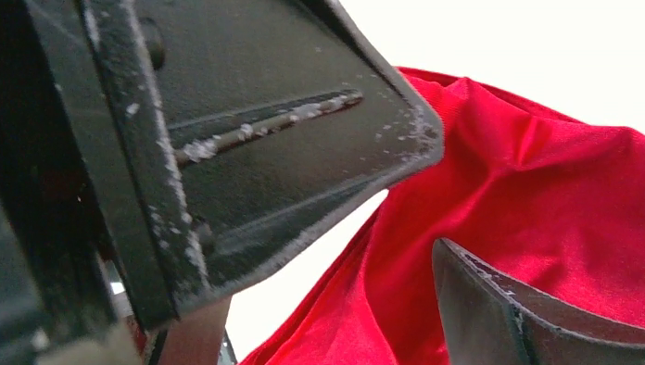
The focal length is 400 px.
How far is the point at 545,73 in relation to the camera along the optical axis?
0.16 m

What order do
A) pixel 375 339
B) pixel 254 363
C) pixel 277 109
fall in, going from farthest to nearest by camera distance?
pixel 254 363
pixel 375 339
pixel 277 109

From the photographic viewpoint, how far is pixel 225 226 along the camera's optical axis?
0.240ft

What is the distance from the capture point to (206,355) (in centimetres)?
11.6

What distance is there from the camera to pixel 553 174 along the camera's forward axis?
0.14 meters

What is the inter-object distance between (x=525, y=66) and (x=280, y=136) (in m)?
0.13

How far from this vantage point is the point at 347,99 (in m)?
0.08

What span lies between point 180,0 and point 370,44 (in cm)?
3.9

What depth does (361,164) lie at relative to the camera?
0.09m

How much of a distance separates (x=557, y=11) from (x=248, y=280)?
165 mm

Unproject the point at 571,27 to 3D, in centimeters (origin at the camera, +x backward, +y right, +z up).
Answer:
(-15.2, 9.8, 6.1)

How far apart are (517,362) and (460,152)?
0.10 m

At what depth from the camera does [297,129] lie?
7.9 centimetres

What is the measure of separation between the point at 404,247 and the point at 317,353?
0.08 m

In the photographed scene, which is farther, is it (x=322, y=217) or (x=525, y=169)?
(x=525, y=169)

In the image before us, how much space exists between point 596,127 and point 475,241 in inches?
2.42

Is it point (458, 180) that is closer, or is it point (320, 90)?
point (320, 90)

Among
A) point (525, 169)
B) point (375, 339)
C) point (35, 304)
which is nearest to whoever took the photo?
point (35, 304)

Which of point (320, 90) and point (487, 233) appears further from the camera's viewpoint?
point (487, 233)

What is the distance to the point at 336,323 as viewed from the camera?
20.5 cm

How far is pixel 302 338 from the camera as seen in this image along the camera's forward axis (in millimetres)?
216

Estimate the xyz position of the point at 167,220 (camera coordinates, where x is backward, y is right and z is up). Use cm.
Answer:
(-5.1, -1.9, -0.5)

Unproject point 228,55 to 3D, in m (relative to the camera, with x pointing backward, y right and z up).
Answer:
(-0.069, -0.016, 0.021)
